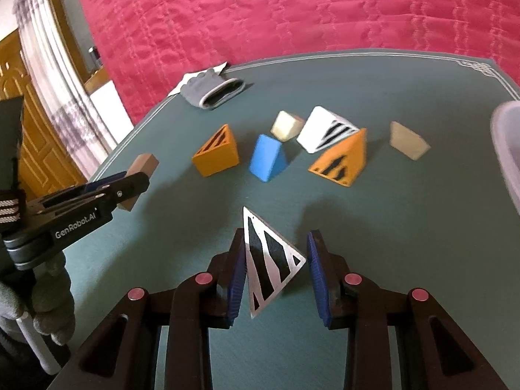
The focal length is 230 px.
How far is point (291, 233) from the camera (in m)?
0.162
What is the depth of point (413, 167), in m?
0.171
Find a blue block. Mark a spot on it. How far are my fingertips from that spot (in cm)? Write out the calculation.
Where the fingertips would meet: pixel (278, 238), depth ≈ 12.9 cm
Blue block: pixel (268, 160), depth ≈ 19.9 cm
Forward = object depth − fingertip depth = 19.9 − 12.9 = 7.0 cm
Right of the fingertips ≈ -0.8 cm
Down from the fingertips ≈ -5.0 cm
Distance = √(forward² + right² + down²) = √(7.0² + (-0.8)² + (-5.0)²) = 8.6 cm
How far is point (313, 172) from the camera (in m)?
0.199
